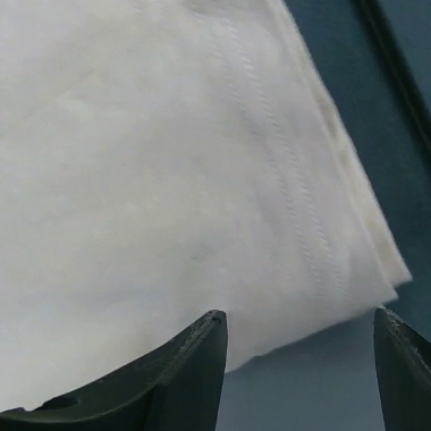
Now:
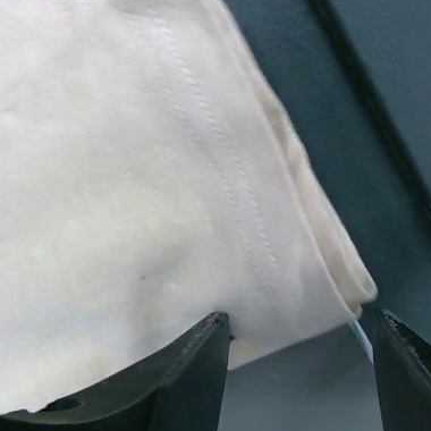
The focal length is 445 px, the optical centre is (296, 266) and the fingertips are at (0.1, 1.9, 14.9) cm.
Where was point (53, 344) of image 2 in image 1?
[105, 318]
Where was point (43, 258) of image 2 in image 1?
[101, 235]
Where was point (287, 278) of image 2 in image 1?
[336, 260]
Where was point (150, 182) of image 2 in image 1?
[206, 169]
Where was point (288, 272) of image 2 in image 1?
[338, 254]
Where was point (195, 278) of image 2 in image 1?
[243, 260]
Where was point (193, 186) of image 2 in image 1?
[246, 174]
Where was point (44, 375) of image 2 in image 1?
[94, 348]
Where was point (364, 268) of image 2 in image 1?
[399, 256]
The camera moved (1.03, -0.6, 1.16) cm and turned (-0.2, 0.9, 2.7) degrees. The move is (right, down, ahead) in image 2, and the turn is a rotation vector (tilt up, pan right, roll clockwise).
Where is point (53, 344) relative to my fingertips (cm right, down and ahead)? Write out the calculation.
Match in image 1: (105, 318)
Lens distortion: small
Without the rotation = (105, 318) rotated by (0.2, -0.9, -2.7) degrees = (99, 326)
Shift in x = 99 − 53 = 46 px
Pixels from centre = 99 − 296 = -197 px
Depth = (focal length × move right − pixels from centre × move ahead) ÷ shift = (445 × 1.03 − (-197) × 1.16) ÷ 46 = (458.35 − (-228.52)) ÷ 46 = 686.87 ÷ 46 = 14.9 cm
Right of the camera = (x − centre x) × depth ÷ focal length = (53 − 296) × 14.9 ÷ 445 = -8.1 cm
Down from the camera = (y − centre y) × depth ÷ focal length = (344 − 266) × 14.9 ÷ 445 = 2.6 cm
Offset = (right, down, depth) − fingertips = (-8.1, 2.6, 14.9) − (0.1, 1.9, 14.9) = (-8.2, 0.7, 0.0) cm
Is that point where the fingertips would close? no
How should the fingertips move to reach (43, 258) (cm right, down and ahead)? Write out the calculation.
Match in image 1: (101, 235)
Lens distortion: small
Without the rotation = (101, 235) rotated by (0.2, -0.9, -2.7) degrees = (91, 243)
Shift in x = 91 − 43 = 48 px
Pixels from centre = 91 − 296 = -205 px
Depth = (focal length × move right − pixels from centre × move ahead) ÷ shift = (445 × 1.03 − (-205) × 1.16) ÷ 48 = (458.35 − (-237.8)) ÷ 48 = 696.15 ÷ 48 = 14.5 cm
Right of the camera = (x − centre x) × depth ÷ focal length = (43 − 296) × 14.5 ÷ 445 = -8.2 cm
Down from the camera = (y − centre y) × depth ÷ focal length = (258 − 266) × 14.5 ÷ 445 = -0.3 cm
Offset = (right, down, depth) − fingertips = (-8.2, -0.3, 14.5) − (0.1, 1.9, 14.9) = (-8.3, -2.2, -0.4) cm
Is that point where the fingertips would close? no
